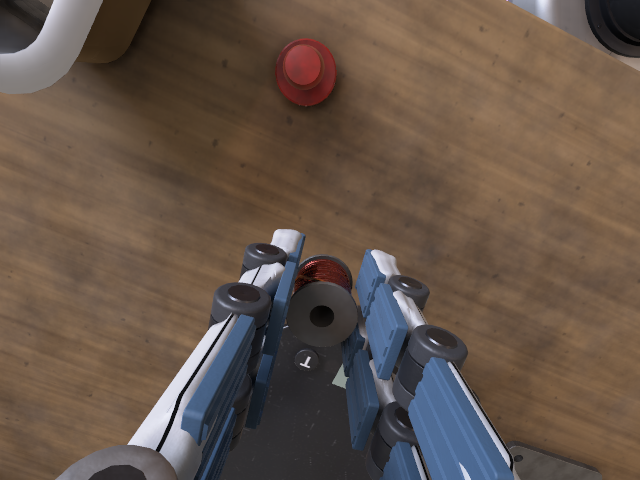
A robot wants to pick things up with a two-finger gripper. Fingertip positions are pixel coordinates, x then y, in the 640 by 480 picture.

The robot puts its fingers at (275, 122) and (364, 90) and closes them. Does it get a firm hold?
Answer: No

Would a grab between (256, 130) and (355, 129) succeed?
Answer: No

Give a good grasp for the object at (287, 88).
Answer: [[263, 95], [350, 52]]

